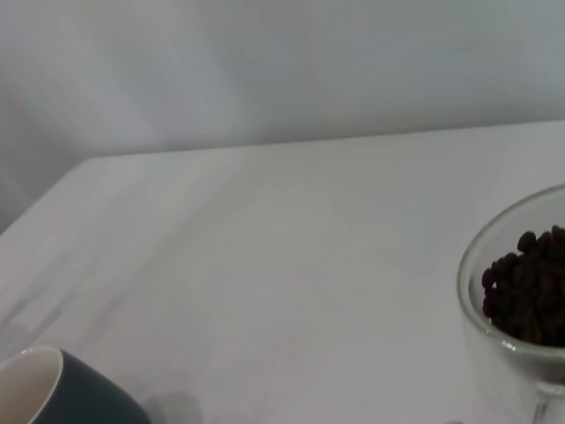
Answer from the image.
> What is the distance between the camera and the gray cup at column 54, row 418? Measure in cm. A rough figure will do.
Somewhere near 36 centimeters.
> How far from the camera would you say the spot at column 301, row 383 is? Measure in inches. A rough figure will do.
The spot at column 301, row 383 sits about 16 inches away.
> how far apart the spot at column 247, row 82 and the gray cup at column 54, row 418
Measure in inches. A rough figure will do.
About 14 inches apart.
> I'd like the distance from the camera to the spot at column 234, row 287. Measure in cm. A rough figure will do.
52 centimeters or so.
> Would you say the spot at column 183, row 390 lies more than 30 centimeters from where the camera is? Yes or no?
Yes.
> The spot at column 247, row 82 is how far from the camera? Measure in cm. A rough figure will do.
Looks like 61 centimeters.
